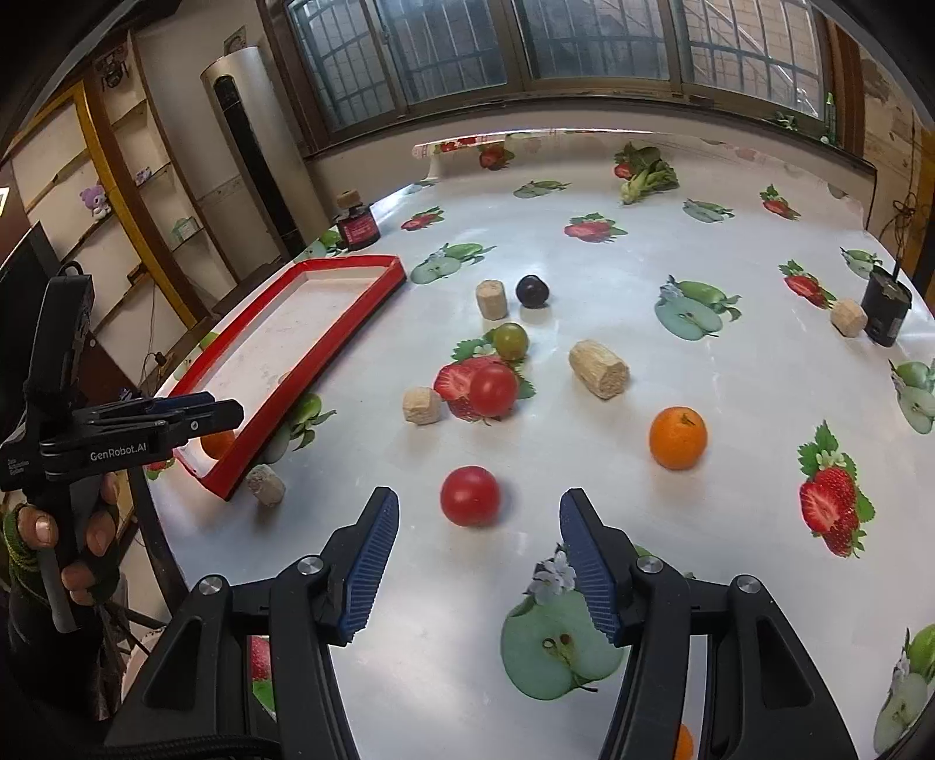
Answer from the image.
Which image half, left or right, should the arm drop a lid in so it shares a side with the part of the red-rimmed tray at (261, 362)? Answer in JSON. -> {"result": "left"}
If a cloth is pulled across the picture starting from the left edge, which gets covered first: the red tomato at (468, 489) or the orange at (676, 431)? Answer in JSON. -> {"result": "the red tomato"}
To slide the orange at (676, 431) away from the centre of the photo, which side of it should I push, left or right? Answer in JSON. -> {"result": "left"}
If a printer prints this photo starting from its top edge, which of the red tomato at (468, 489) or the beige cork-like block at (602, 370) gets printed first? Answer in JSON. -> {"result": "the beige cork-like block"}
